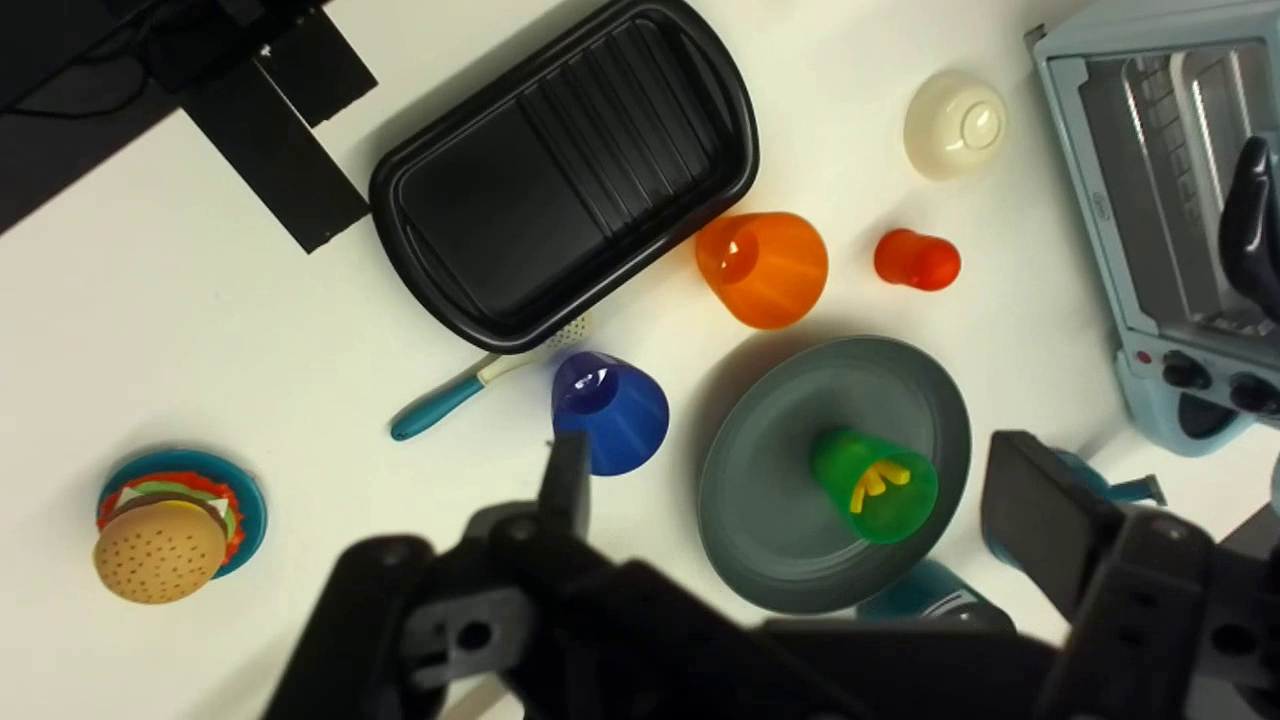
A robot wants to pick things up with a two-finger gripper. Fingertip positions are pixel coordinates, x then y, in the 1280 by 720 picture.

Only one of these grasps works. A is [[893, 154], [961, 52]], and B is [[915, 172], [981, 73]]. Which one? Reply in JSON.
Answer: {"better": "B", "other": "slips"}

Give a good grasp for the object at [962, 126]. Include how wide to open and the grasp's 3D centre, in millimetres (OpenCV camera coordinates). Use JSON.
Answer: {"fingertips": [[938, 187], [957, 65]], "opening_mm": 90, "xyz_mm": [238, -182, 571]}

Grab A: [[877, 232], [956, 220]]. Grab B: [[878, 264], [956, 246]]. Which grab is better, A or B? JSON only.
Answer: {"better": "B", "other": "slips"}

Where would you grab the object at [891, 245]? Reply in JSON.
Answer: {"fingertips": [[903, 297], [931, 221]]}

